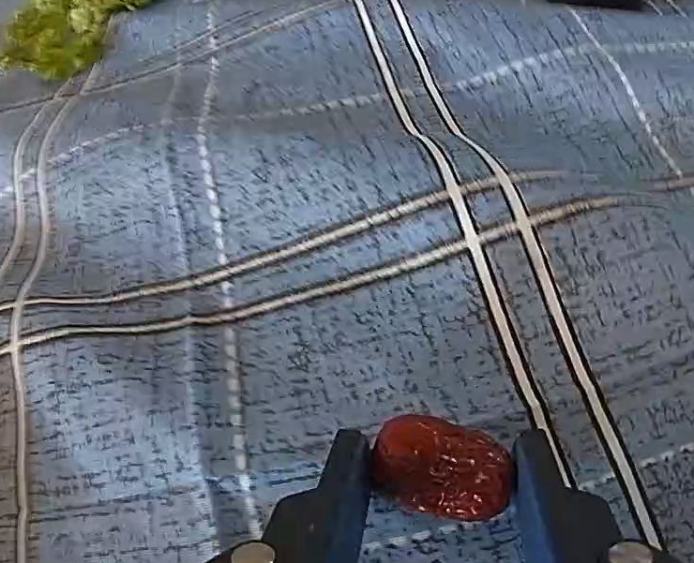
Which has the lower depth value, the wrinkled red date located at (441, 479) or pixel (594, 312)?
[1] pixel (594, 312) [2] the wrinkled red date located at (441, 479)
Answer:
2
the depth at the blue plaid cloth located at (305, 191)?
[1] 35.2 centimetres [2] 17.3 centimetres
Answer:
2
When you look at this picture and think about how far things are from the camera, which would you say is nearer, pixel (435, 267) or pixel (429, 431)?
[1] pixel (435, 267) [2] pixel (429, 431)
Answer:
2
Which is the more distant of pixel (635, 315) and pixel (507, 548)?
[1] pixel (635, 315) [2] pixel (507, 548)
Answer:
1
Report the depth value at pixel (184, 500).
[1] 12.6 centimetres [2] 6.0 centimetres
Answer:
1
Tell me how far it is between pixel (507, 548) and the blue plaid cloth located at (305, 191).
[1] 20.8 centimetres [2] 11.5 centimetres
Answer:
2
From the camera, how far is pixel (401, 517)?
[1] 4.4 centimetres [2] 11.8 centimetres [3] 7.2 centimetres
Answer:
2
